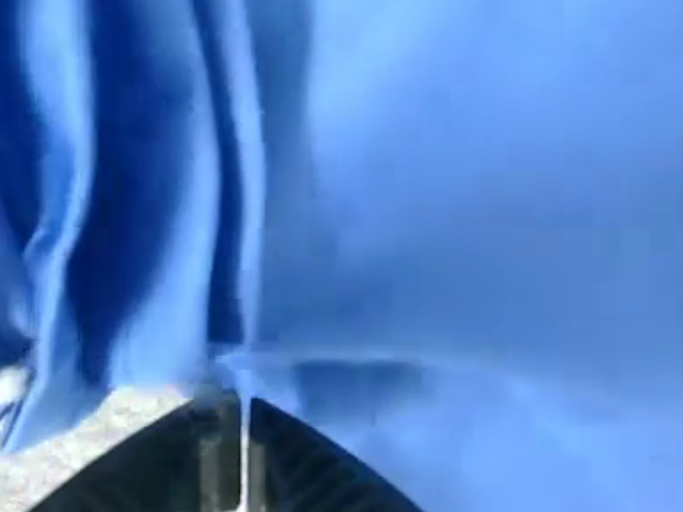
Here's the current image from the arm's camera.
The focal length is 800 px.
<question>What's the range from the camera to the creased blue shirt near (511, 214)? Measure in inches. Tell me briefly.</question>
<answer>I'd estimate 4.6 inches.</answer>
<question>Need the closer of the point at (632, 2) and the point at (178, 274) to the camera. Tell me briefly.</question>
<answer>The point at (632, 2), by the look of it.</answer>
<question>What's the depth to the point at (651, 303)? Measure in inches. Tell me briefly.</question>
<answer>That's 4.9 inches.</answer>
